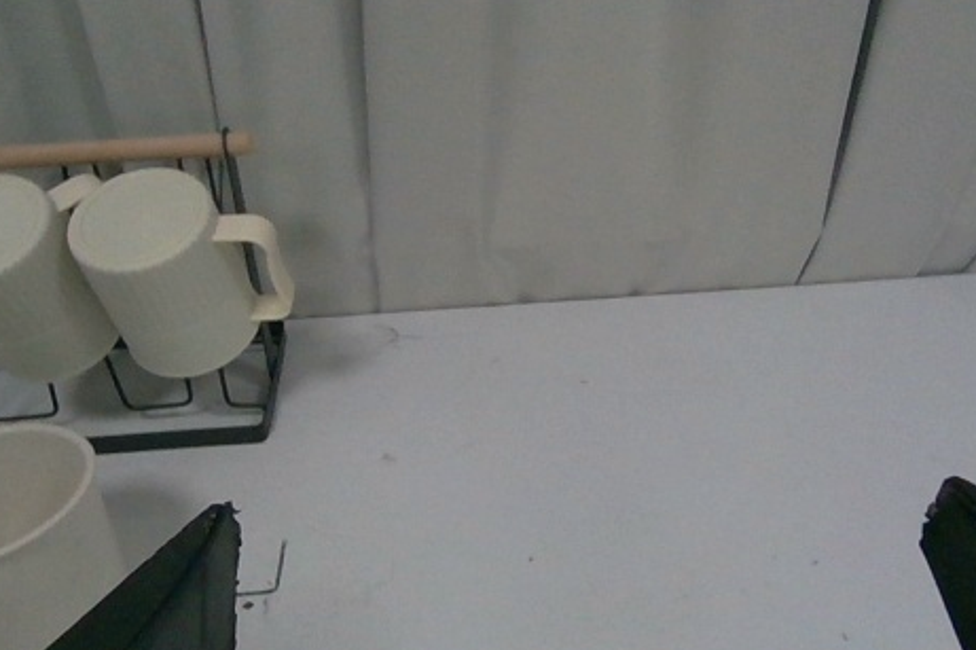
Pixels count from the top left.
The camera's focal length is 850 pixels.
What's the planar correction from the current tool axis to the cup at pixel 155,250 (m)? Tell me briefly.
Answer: It's 0.173 metres to the left and 0.114 metres down.
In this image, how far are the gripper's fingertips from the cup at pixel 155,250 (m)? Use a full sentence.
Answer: From the end effector fingertips to the cup at pixel 155,250 it is 0.373 metres.
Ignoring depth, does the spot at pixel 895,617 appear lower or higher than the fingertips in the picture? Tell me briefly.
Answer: In the picture, the spot at pixel 895,617 appears lower than the fingertips.
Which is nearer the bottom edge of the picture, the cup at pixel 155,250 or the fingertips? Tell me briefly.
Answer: The fingertips are nearer the bottom of the picture than the cup at pixel 155,250.
